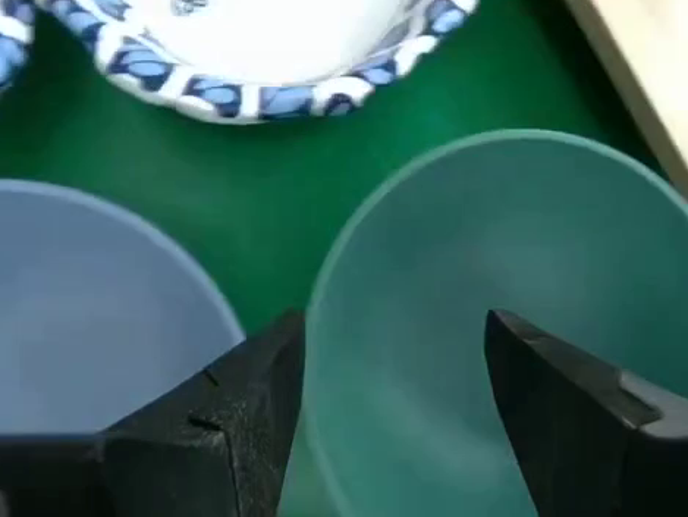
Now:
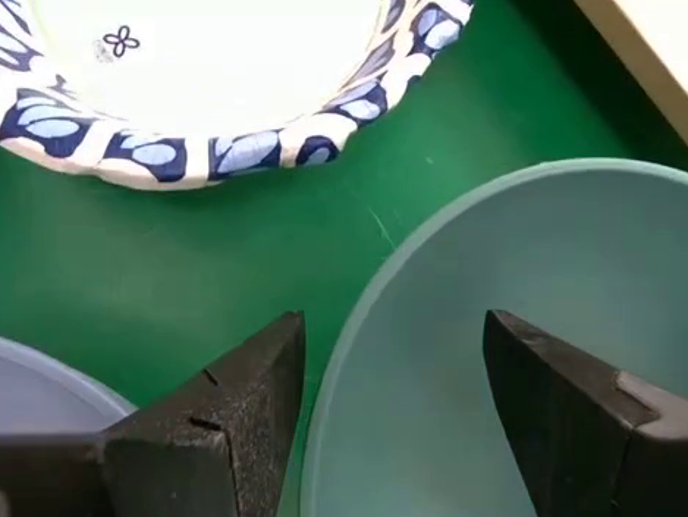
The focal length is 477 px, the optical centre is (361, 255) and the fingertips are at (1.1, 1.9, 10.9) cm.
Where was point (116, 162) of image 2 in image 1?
[190, 98]
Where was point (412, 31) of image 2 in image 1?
[425, 16]
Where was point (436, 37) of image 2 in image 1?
[444, 22]
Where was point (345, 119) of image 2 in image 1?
[364, 82]
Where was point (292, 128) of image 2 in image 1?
[323, 86]
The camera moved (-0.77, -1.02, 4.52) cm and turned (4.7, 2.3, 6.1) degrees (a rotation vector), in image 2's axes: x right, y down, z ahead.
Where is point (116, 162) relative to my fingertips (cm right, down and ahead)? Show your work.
Same point in image 1: (190, 98)
Lens distortion: small
Without the rotation = (190, 98) rotated by (-4.7, -2.3, -6.1) degrees = (158, 158)
Shift in x = 158 - 116 = 42 px
Pixels from centre = 158 - 361 = -203 px
Depth = (focal length * move right - pixels from centre * move ahead) / shift = (477 * (-0.77) - (-203) * 4.52) / 42 = (-367.29 - (-917.56)) / 42 = 550.27 / 42 = 13.1 cm
Right of the camera = (x - centre x) * depth / focal length = (116 - 361) * 13.1 / 477 = -6.7 cm
Down from the camera = (y - centre y) * depth / focal length = (162 - 255) * 13.1 / 477 = -2.6 cm
From the fingertips = (right, down, depth) - fingertips = (-6.7, -2.6, 13.1) - (1.1, 1.9, 10.9) = (-7.8, -4.5, 2.2) cm
If I closed now, would that point be between the fingertips? no
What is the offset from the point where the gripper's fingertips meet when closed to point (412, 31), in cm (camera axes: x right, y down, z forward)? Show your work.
Same point in image 1: (425, 16)
Lens distortion: small
Without the rotation = (425, 16) rotated by (-4.7, -2.3, -6.1) degrees = (381, 60)
Shift in x = 381 - 412 = -31 px
Pixels from centre = 381 - 361 = 20 px
Depth = (focal length * move right - pixels from centre * move ahead) / shift = (477 * (-0.77) - 20 * 4.52) / (-31) = (-367.29 - 90.4) / (-31) = -457.69 / (-31) = 14.8 cm
Right of the camera = (x - centre x) * depth / focal length = (412 - 361) * 14.8 / 477 = 1.6 cm
Down from the camera = (y - centre y) * depth / focal length = (31 - 255) * 14.8 / 477 = -7.0 cm
From the fingertips = (right, down, depth) - fingertips = (1.6, -7.0, 14.8) - (1.1, 1.9, 10.9) = (0.5, -8.9, 3.9) cm
If I closed now, would that point be between the fingertips? no
